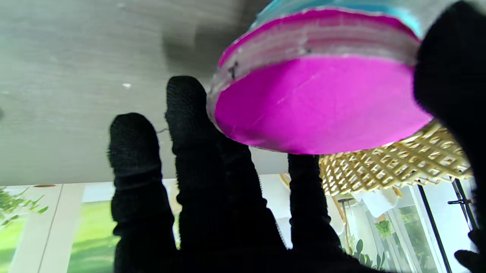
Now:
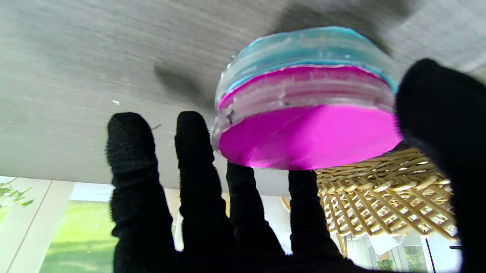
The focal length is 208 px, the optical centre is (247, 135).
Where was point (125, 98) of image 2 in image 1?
[137, 80]
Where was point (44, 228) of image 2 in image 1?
[64, 231]
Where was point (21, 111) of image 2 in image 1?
[31, 109]
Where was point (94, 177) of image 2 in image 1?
[104, 175]
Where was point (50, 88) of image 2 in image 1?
[61, 78]
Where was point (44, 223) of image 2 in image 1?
[62, 226]
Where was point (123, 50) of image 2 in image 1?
[137, 23]
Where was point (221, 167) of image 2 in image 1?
hidden
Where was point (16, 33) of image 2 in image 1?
[25, 17]
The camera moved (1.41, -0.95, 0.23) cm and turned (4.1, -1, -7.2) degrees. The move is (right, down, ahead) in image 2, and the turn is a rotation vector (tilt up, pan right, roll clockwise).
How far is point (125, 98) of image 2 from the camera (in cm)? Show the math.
Same point in image 1: (137, 80)
Lens distortion: small
Corrected for the turn = (137, 80) rotated by (-4.1, 1, 7.2) degrees = (150, 83)
Parallax in x = 150 − 125 = 25 px
Pixels from centre = 150 − 247 = -97 px
Depth = (focal length × move right − pixels from centre × move ahead) / parallax = (208 × 1.41 − (-97) × 0.23) / 25 = (293.28 − (-22.31)) / 25 = 315.59 / 25 = 12.6 cm
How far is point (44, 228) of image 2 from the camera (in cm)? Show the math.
Same point in image 1: (64, 231)
Lens distortion: small
Corrected for the turn = (64, 231) rotated by (-4.1, 1, 7.2) degrees = (53, 224)
Parallax in x = 53 − 44 = 9 px, too small to triangulate
Estimated depth ≈ 40.7 cm
